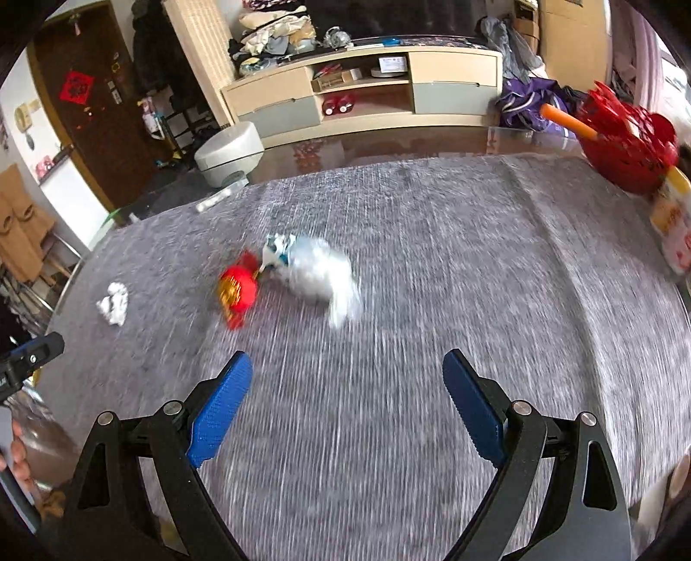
> Tell me the distance from the camera to point (388, 80). I need it in cm. Roughly is fine. Digits only.
106
> Tell me the distance from the camera to the blue scrap at (322, 272). I need it in cm. Roughly is fine. Digits only.
18
> Tell me the distance from the camera to point (301, 67). I need it in cm. Roughly is fine. Digits only.
100
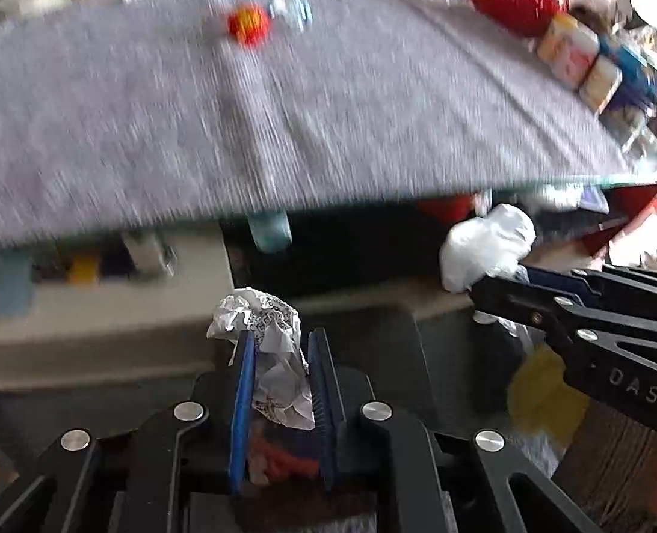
> Tell me the distance from the camera to the pale blue-white wrapper at (292, 8). I need it in cm. Roughly is fine. Digits only.
29
> Tell me the distance from the camera to point (223, 170). I need it in cm. Roughly is fine. Digits only.
20
> Tell me the distance from the camera to the grey table at (224, 119). I need it in cm. Roughly is fine. Digits only.
22
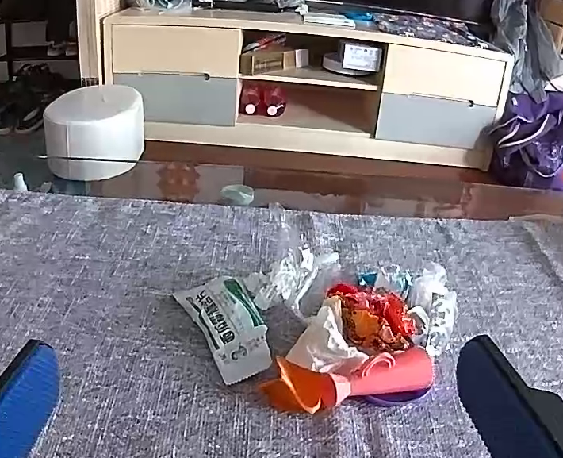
> Tell me the distance from the camera to the orange scrap at (301, 393). I need it in cm. Roughly is fine. Digits only.
36
> Tell me the distance from the camera to the grey cloth at (71, 296). I need it in cm. Roughly is fine. Digits only.
45
> Tell me the distance from the camera to the TV stand at (308, 75). I need it in cm. Roughly is fine. Digits only.
171
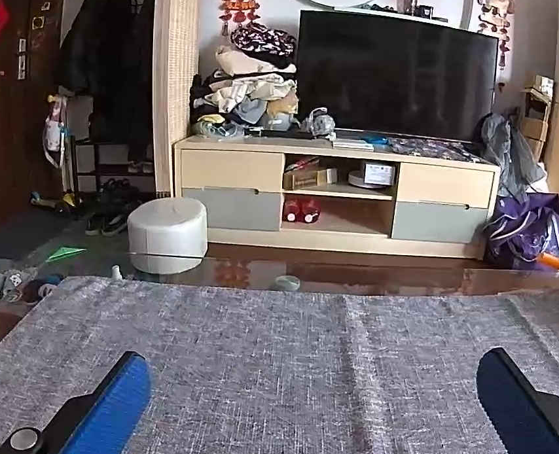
> Tell me the distance from the camera to point (414, 99). I need it in cm. Roughly is fine. Digits only.
195
> Tell me the distance from the camera to the brown door at (8, 95). I need it in cm. Roughly is fine. Digits only.
197
> Tell me the distance from the camera to point (112, 280). I need it in cm. Roughly is fine. Digits only.
68
